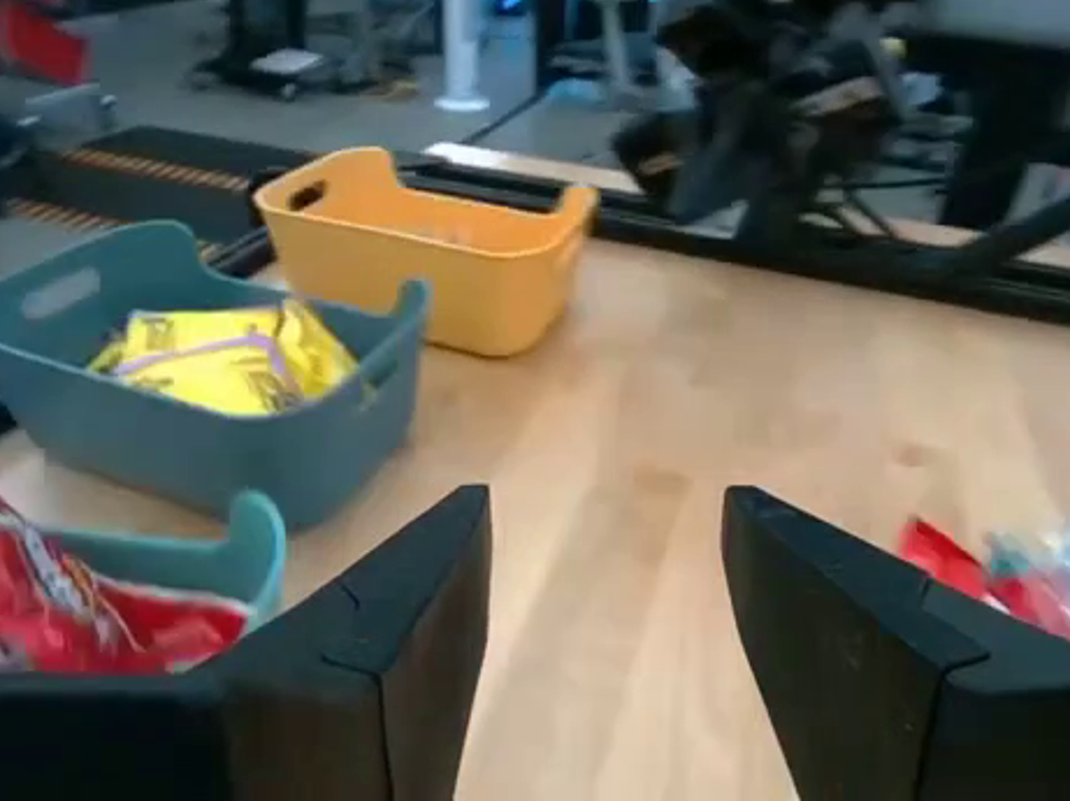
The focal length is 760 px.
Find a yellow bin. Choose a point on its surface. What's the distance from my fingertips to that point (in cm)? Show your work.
Where the fingertips would meet: pixel (621, 522), depth ≈ 11.0 cm
Yellow bin: pixel (367, 233), depth ≈ 44.8 cm
Ahead = object depth - fingertip depth = 44.8 - 11.0 = 33.8 cm
Right of the fingertips ≈ -11.9 cm
Down from the fingertips ≈ -11.3 cm
Distance = √(ahead² + right² + down²) = √(33.8² + (-11.9)² + (-11.3)²) = 37.6 cm
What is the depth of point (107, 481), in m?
0.377
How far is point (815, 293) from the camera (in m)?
0.616
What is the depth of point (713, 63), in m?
0.423
